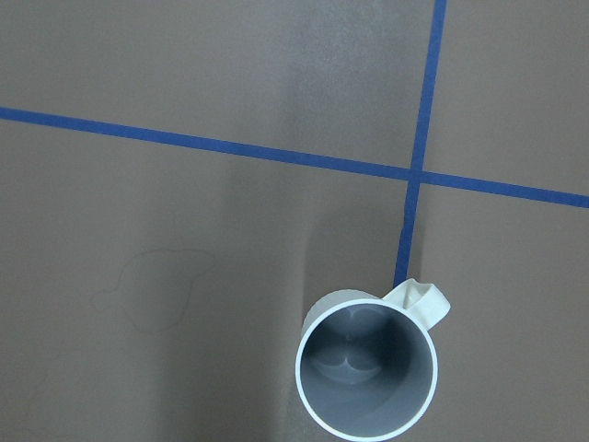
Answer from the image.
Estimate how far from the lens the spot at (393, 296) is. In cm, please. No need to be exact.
33
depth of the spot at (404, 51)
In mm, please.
363
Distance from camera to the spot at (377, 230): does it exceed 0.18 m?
yep
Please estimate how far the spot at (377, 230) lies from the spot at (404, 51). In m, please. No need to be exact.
0.16
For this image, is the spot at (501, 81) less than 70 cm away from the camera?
yep
